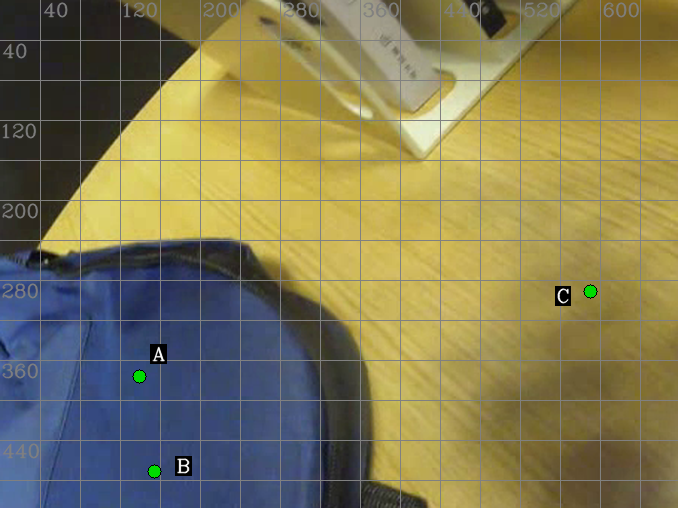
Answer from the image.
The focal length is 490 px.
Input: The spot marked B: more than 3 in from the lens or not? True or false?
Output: true
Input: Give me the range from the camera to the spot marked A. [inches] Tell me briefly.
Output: Maybe 7.8 in.
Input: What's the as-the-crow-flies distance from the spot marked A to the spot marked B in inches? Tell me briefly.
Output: Straight line: 2.1 in.
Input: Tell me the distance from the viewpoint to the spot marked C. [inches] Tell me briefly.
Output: Approximately 7.2 in.
